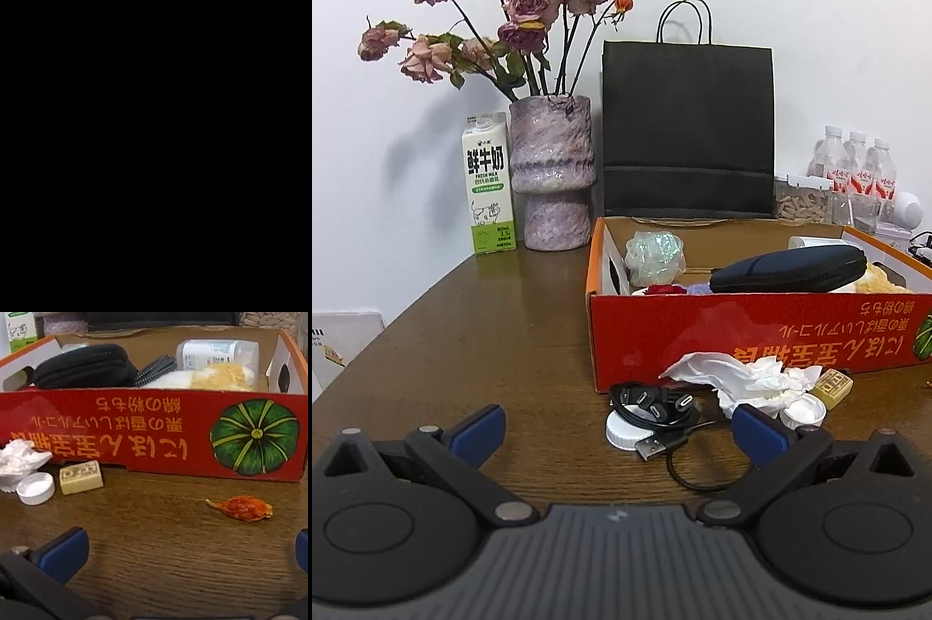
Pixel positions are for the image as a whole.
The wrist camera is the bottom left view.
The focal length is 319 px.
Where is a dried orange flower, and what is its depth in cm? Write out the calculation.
Location: (242, 507)
Edges: (213, 508), (272, 508)
Size in the image = 272 - 213 = 59 px
Actual size ≈ 3.9 cm
Distance from the camera = focal length × actual size / size in the image = 319 × 3.9 / 59 = 21.1 cm
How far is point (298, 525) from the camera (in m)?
0.194
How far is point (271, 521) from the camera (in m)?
0.199
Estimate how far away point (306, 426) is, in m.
0.200
